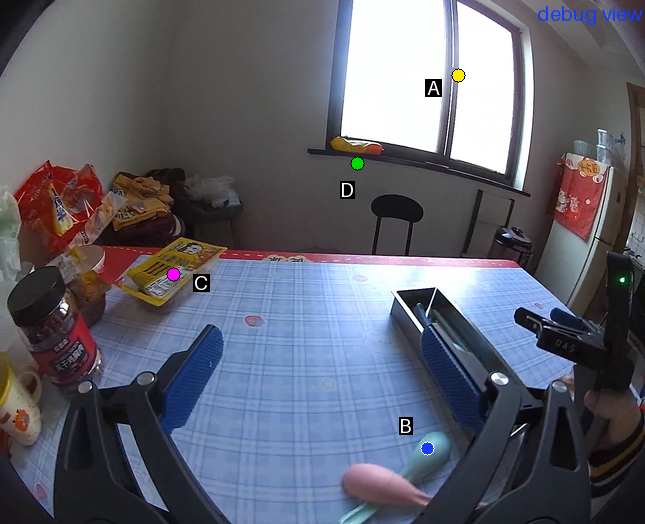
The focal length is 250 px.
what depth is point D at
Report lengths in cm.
115.9 cm
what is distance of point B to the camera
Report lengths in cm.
17.5 cm
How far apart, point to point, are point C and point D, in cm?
103.4 cm
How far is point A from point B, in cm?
174.7 cm
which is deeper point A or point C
point A
